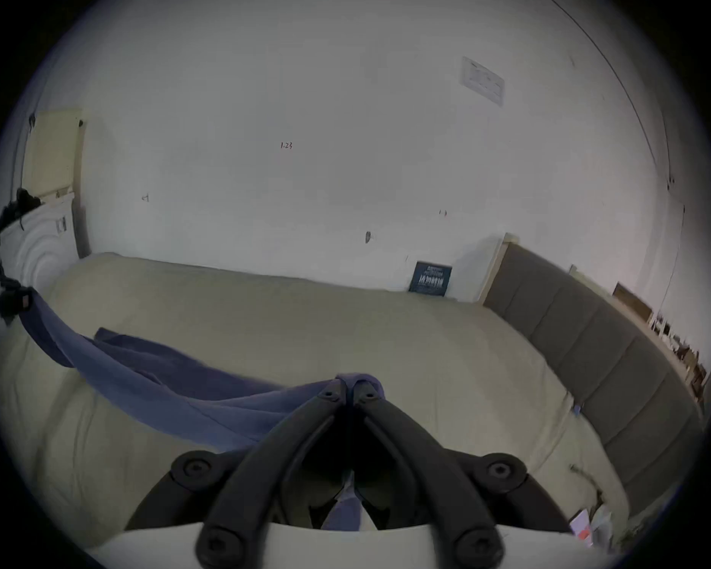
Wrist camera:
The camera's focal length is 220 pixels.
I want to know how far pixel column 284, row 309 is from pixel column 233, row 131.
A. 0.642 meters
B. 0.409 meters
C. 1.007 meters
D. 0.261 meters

A

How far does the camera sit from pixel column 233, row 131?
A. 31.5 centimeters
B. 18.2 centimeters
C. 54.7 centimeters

C

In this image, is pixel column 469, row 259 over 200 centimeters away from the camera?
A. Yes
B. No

B

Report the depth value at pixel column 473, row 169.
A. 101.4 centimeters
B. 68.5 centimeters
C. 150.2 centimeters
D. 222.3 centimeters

B

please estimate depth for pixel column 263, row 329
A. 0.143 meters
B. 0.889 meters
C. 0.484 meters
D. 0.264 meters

C

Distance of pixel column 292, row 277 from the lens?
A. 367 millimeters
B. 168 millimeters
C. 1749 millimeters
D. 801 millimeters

D

